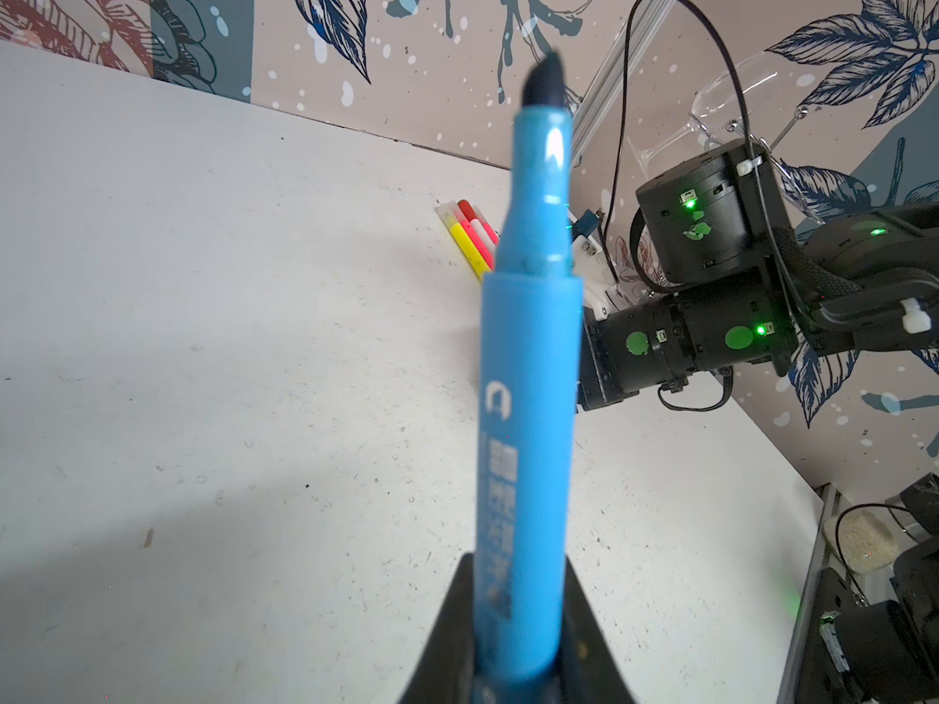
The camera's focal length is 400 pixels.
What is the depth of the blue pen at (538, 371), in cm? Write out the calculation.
Real size ≈ 1.4 cm
Endpoints: (481, 370), (577, 373)
Apparent size = √((577 − 481)² + (373 − 370)²) = 96 px
Distance = focal length × real size ÷ apparent size = 400 × 1.4 ÷ 96 = 5.8 cm
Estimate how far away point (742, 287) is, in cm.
24.0
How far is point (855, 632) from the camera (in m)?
0.344
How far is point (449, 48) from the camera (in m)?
0.575
